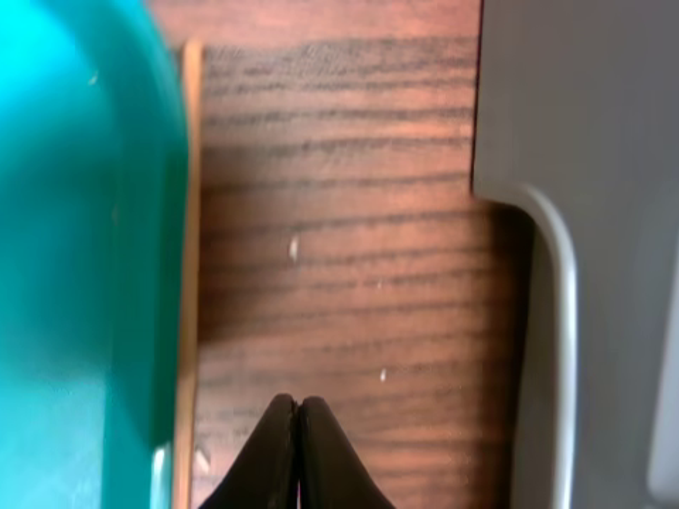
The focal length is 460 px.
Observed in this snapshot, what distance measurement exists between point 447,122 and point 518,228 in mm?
36

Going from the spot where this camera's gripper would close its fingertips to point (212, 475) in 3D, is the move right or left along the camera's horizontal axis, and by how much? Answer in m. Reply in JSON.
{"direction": "left", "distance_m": 0.024}

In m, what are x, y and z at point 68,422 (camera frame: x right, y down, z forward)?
(-0.063, 0.039, 0.102)

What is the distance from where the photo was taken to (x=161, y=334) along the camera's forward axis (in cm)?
10.4

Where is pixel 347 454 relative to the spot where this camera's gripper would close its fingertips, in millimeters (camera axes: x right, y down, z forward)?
(10, -5, -26)

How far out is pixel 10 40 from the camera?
87 mm

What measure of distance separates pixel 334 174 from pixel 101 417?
0.264 ft

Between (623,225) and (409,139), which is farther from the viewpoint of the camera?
(409,139)

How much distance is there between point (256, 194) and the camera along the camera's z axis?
108mm

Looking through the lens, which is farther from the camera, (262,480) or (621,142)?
(621,142)

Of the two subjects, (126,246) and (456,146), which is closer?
(126,246)

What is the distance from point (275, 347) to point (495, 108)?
0.08 m

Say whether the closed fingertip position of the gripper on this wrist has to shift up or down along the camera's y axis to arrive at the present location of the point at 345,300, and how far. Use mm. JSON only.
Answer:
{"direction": "up", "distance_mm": 23}

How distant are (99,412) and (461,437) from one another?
0.322ft

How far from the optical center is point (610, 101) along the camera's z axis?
8.7 centimetres

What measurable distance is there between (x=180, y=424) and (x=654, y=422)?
9.9 centimetres

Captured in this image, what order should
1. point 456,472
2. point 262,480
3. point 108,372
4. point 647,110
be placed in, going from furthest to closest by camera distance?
point 456,472 > point 108,372 > point 647,110 > point 262,480

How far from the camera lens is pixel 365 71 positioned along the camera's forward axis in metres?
0.11

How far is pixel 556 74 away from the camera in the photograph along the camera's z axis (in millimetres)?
98

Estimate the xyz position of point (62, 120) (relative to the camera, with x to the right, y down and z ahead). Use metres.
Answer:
(-0.059, -0.028, 0.092)

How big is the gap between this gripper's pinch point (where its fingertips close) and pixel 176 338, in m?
0.04

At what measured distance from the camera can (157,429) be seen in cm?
10.7

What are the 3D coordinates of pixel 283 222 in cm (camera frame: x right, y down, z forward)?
(-1.4, -0.8, 11.1)

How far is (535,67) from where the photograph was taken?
10.3 cm

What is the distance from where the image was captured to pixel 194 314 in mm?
108

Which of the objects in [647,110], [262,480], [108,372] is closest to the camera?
[262,480]
